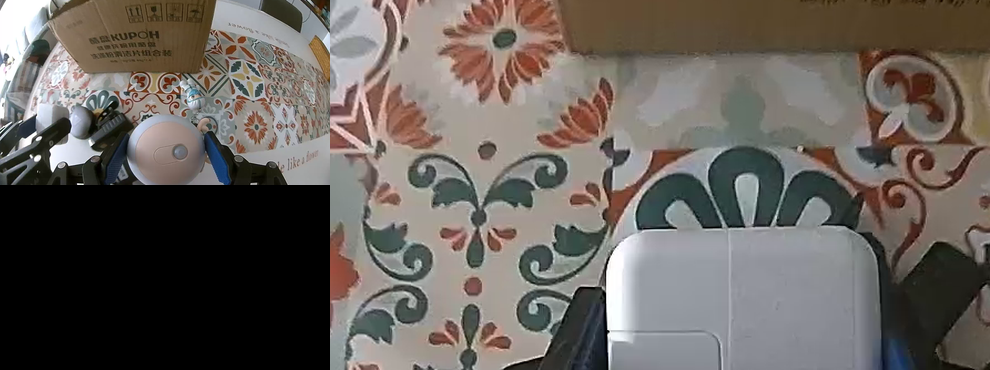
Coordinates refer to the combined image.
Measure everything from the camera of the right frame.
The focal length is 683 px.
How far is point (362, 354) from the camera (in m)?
0.19
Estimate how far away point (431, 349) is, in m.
0.20
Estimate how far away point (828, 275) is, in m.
0.10
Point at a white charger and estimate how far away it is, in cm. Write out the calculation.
Pixel: (741, 361)
Endpoints: (609, 367), (882, 359)
Size in pixels = sqrt((882 - 609)**2 + (367 - 359)**2) = 273 px
True size ~ 4.1 cm
Depth = focal length * true size / size in pixels = 683 * 4.1 / 273 = 10.3 cm
